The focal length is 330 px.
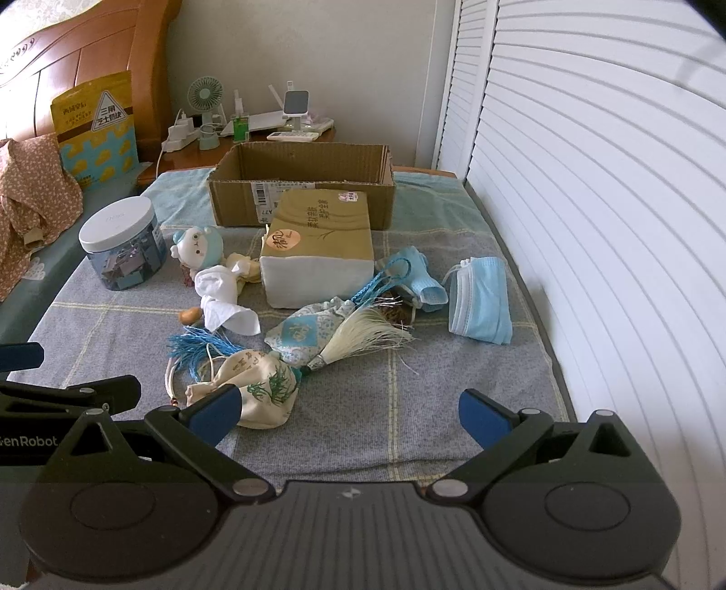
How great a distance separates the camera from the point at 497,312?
10.95 inches

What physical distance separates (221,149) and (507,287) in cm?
79.3

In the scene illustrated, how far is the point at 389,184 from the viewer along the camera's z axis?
38.4 cm

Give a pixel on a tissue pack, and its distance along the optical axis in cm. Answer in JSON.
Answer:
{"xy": [318, 245], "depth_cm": 27.8}

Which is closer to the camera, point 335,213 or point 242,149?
point 335,213

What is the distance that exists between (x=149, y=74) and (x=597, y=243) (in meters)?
1.081

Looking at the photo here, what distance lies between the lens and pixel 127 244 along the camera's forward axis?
295 millimetres

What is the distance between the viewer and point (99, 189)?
0.684 m

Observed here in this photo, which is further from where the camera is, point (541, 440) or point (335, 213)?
point (335, 213)

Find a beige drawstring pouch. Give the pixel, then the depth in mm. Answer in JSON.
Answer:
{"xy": [259, 381], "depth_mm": 217}

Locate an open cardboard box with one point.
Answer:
(304, 177)

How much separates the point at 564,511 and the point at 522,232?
39.7cm

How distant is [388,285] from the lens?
0.934 feet

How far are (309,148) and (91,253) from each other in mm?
329

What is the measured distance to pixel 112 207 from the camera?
1.060ft

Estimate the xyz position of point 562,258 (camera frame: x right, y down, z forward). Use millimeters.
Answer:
(210, -52, 287)

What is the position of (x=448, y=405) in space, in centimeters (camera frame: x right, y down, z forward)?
(7.3, 7.2, 24.2)

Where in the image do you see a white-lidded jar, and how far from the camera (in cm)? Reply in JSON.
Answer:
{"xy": [123, 245], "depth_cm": 29.1}

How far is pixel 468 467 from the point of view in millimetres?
61

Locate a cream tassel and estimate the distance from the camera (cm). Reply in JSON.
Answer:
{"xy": [354, 335], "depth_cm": 26.6}

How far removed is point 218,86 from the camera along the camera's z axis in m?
0.704

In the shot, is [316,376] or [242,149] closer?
[316,376]

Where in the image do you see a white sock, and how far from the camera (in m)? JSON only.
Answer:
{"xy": [223, 295], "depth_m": 0.275}
